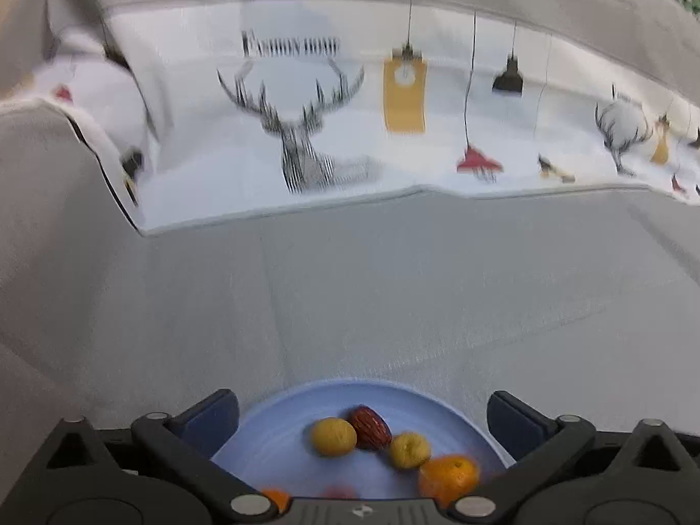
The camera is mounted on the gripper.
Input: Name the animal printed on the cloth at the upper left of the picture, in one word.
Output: Deer
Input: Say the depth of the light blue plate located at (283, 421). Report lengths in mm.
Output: 230
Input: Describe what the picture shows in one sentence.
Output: A dark gripper is positioned over a light blue plate holding small fruits, including a wrinkled reddish-brown one and orange and yellowish-green ones, with grey fabric and a white printed cloth behind it.
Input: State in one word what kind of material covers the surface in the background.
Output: Fabric
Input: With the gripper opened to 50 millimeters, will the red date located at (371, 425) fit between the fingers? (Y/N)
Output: Y
